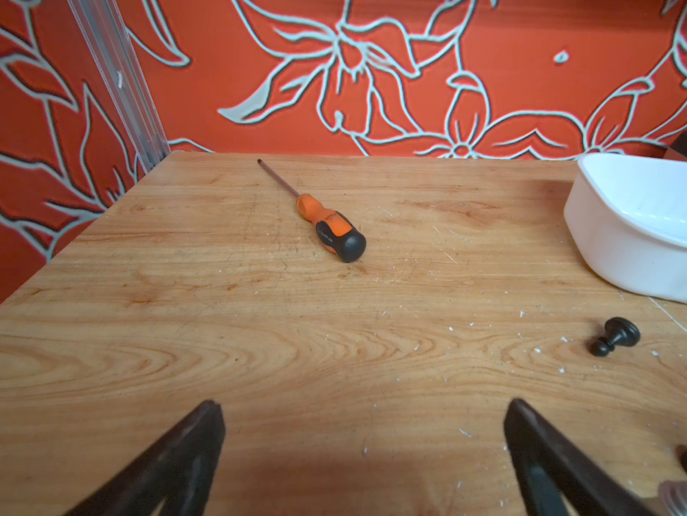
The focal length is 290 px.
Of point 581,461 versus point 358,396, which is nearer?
point 581,461

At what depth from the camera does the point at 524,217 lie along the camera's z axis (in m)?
0.332

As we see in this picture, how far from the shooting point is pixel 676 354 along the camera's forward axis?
20.1 centimetres

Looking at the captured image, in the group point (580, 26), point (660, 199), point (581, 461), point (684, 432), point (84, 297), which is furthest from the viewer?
point (580, 26)

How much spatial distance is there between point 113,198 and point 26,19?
0.191m

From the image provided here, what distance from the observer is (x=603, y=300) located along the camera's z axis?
240mm

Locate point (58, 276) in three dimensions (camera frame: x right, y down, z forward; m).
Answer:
(-0.253, 0.015, 0.275)

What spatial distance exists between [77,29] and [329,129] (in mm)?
323

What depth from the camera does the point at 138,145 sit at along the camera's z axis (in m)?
0.461

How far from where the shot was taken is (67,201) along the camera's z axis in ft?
1.213

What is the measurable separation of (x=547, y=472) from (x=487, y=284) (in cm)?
20.2

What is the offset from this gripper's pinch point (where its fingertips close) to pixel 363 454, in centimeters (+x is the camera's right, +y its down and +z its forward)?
(0.6, 5.5, 6.9)

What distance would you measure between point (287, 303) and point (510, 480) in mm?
181

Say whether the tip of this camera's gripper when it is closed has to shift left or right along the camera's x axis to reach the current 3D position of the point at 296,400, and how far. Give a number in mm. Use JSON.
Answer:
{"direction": "left", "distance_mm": 36}

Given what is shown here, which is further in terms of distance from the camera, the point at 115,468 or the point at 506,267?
the point at 506,267

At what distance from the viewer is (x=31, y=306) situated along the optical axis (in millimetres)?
250

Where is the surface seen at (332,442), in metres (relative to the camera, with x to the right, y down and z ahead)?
(-0.006, 0.099, 0.170)

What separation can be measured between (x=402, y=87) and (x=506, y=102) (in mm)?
166

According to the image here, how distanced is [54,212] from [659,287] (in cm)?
61.8

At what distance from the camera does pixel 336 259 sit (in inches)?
11.15

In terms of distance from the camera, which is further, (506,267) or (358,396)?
(506,267)

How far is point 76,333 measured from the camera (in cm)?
23.0

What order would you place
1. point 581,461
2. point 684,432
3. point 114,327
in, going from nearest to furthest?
point 581,461 < point 684,432 < point 114,327

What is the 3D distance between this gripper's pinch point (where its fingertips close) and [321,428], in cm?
9.4

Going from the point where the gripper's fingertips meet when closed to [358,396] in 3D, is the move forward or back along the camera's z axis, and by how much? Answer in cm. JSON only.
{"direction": "forward", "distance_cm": 9.2}

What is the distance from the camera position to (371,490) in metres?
0.153

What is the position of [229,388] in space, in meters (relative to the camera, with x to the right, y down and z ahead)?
(-0.073, 0.079, 0.195)
